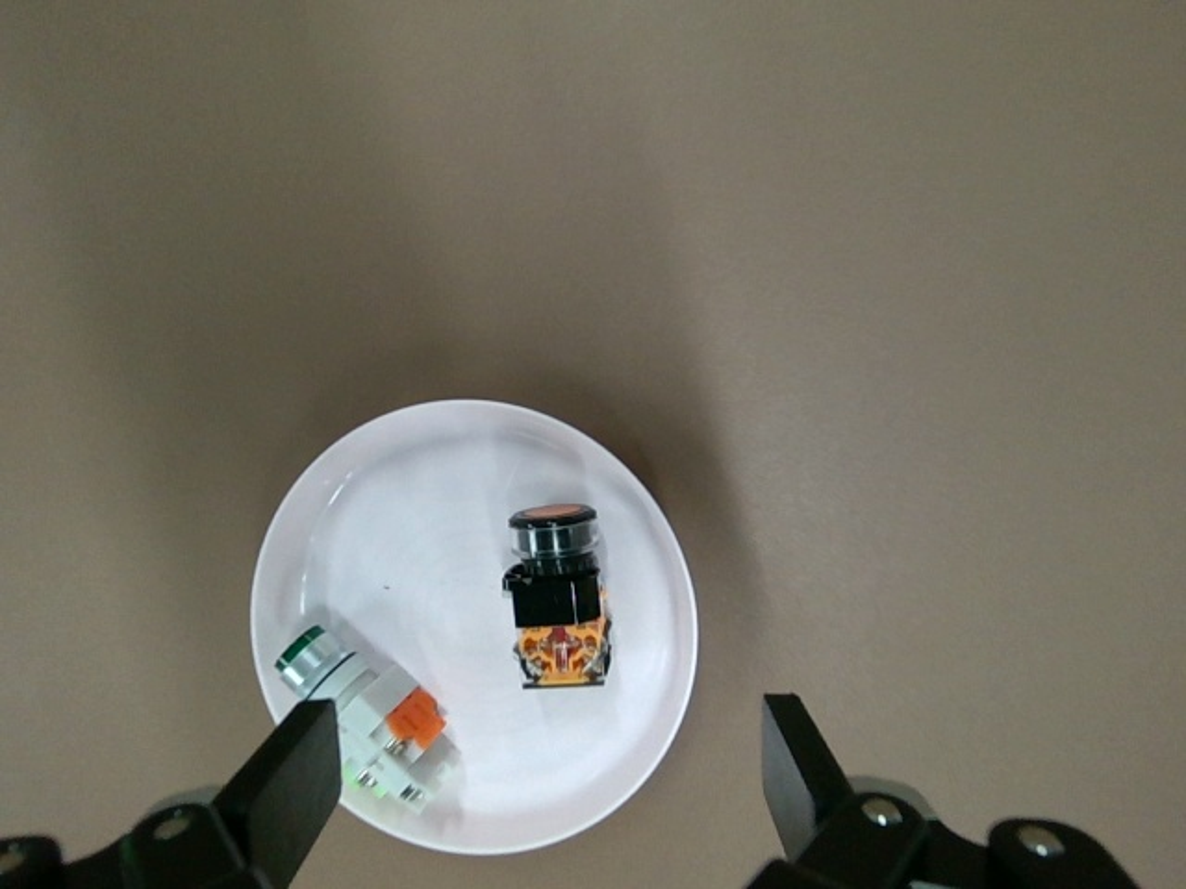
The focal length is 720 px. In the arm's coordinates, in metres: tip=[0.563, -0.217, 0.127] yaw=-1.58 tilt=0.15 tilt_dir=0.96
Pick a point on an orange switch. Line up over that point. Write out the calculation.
Orange switch: pixel (558, 597)
Spot straight below the gripper: (603, 592)
Gap right in the picture ≈ -0.017 m
Gap up in the picture ≈ -0.001 m
Picture right, in the arm's axes = (cos(yaw), sin(yaw)) = (cos(-1.58), sin(-1.58)) = (-0.009, -1.000)
Picture up, in the arm's axes = (-sin(yaw), cos(yaw)) = (1.000, -0.009)
Move = gap right × picture right + gap up × picture up = -0.017 × (-0.009, -1.000) + (-0.001) × (1.000, -0.009) = (-0.001, 0.017) m
Target = tip + move = (0.563, -0.217) + (-0.001, 0.017) = (0.562, -0.200) m
Distance to move = √((-0.001)² + 0.017²) = 0.017 m
Lined up to begin with (within 0.02 m)? 0.017 < 0.02, so yes
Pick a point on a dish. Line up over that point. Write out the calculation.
Dish: pixel (325, 521)
Spot straight below the gripper: (603, 592)
Gap right in the picture ≈ -0.121 m
Gap up in the picture ≈ 0.025 m
Picture right, in the arm's axes = (cos(yaw), sin(yaw)) = (cos(-1.58), sin(-1.58)) = (-0.009, -1.000)
Picture up, in the arm's axes = (-sin(yaw), cos(yaw)) = (1.000, -0.009)
Move = gap right × picture right + gap up × picture up = -0.121 × (-0.009, -1.000) + 0.025 × (1.000, -0.009) = (0.026, 0.121) m
Target = tip + move = (0.563, -0.217) + (0.026, 0.121) = (0.589, -0.096) m
Distance to move = √(0.026² + 0.121²) = 0.124 m
Lined up to begin with (within 0.02 m)? 0.124 ≥ 0.02, so no
